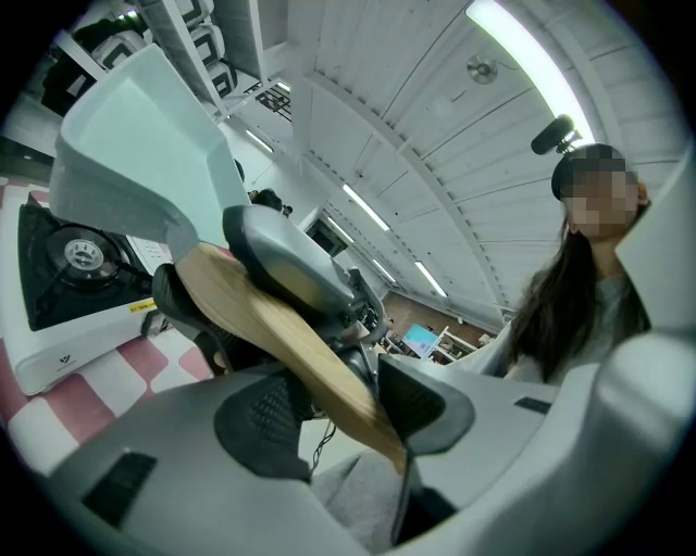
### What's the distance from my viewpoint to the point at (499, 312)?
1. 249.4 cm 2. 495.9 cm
1. 249.4 cm

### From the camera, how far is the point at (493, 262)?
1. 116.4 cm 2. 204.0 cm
2. 204.0 cm

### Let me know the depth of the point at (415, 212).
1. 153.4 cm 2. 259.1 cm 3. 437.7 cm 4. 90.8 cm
2. 259.1 cm

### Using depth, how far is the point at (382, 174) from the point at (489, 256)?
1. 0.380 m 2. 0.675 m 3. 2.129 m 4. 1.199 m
3. 2.129 m

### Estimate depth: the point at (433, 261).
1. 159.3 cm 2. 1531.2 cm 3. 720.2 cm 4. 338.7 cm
4. 338.7 cm

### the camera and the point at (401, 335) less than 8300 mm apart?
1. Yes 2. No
1. Yes

